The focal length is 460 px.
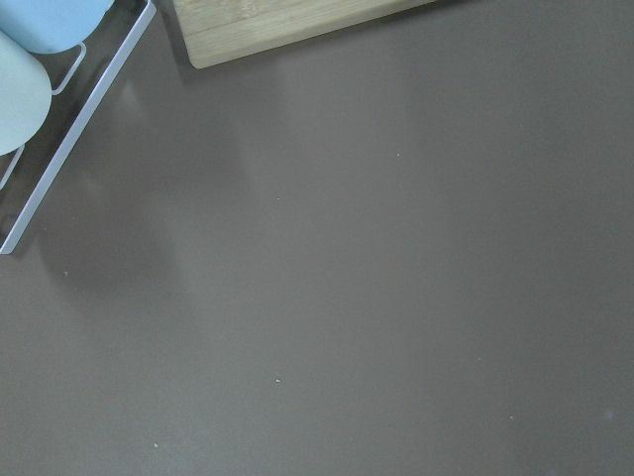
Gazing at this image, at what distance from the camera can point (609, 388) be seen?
0.367m

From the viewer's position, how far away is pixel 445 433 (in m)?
0.367

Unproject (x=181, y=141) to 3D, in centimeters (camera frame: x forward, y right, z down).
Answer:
(35.8, -10.5, -7.7)

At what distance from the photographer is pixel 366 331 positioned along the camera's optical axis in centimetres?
36.4

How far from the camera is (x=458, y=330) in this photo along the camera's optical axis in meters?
0.365

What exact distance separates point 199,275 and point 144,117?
0.426 feet

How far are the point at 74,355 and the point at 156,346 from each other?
0.065 m

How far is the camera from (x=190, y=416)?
14.36 inches

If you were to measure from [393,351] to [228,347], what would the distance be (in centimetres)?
13.1

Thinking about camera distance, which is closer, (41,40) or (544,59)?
(41,40)

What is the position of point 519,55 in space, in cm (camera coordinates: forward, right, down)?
(35.9, 15.8, -14.5)

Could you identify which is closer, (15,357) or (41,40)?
(41,40)

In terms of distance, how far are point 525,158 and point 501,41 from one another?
0.093m

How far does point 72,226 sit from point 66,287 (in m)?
0.048

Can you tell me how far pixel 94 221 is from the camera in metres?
0.360

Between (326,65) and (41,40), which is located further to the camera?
(326,65)

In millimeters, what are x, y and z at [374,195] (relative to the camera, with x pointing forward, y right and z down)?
(361, 45, -35)

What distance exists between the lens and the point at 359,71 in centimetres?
35.8

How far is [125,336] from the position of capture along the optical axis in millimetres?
363

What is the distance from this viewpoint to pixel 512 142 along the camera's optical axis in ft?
1.183

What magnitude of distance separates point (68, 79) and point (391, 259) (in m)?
0.282
